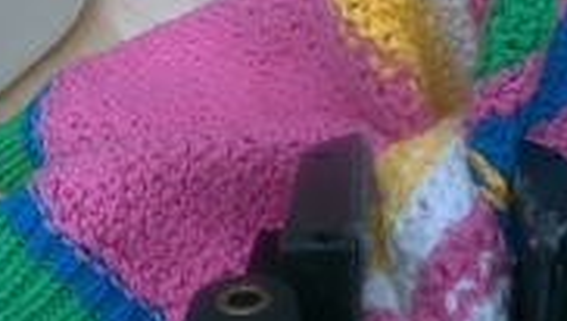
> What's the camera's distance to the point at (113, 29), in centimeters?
That's 21.6 centimeters.
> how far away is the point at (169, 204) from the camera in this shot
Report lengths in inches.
Estimated at 4.6 inches.
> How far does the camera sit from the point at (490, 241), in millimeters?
I'd say 81 millimeters.
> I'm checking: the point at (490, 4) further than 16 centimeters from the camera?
No
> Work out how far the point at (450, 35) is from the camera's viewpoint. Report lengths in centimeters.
I'd estimate 9.6 centimeters.
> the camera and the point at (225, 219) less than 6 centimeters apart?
No
